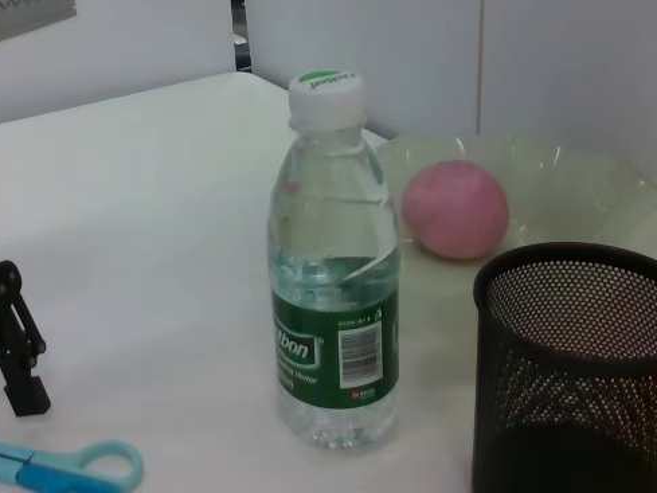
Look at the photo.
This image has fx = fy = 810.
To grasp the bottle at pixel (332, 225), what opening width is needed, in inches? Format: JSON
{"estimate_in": 2.2}
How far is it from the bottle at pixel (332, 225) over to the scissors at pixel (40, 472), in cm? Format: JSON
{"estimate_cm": 18.3}
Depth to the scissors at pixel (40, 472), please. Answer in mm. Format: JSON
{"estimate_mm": 388}
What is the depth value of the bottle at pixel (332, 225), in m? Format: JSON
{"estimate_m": 0.348}
